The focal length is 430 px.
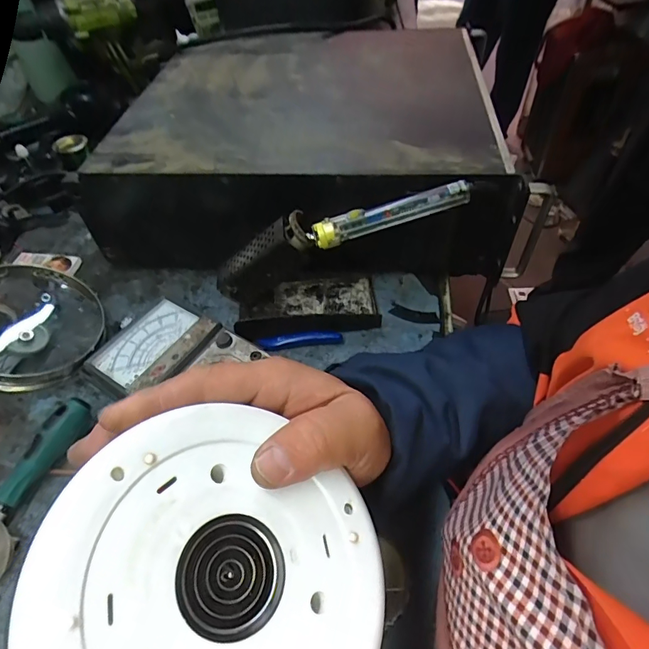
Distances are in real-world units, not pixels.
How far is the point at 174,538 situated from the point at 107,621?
3.3cm

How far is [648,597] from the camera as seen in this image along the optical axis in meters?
0.171

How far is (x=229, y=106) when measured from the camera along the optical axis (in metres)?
0.553

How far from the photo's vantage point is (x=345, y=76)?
0.634m

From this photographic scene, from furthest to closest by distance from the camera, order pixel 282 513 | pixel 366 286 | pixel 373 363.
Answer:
pixel 366 286 > pixel 373 363 > pixel 282 513

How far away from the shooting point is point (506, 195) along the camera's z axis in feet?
1.358

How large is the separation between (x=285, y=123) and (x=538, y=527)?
47.4 cm

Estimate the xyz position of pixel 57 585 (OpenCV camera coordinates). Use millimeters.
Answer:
(-90, 88, 146)

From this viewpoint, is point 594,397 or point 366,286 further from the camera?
point 366,286

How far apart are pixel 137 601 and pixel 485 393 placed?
0.817 feet

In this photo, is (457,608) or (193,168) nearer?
(457,608)

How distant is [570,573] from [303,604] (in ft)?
0.343

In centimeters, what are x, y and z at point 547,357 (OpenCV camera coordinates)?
(17.3, 2.6, 33.7)

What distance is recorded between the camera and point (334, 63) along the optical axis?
64.8 centimetres

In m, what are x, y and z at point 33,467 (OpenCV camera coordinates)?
(-0.255, 0.126, 0.380)

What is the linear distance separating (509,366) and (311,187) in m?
0.256

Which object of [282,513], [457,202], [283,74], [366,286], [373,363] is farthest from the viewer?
[283,74]

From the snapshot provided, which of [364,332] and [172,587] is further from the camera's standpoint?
[364,332]

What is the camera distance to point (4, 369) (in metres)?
0.470

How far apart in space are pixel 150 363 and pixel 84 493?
280mm

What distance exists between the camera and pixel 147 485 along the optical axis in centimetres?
17.7

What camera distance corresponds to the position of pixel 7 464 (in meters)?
0.416

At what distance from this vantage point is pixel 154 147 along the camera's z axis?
48.5 cm
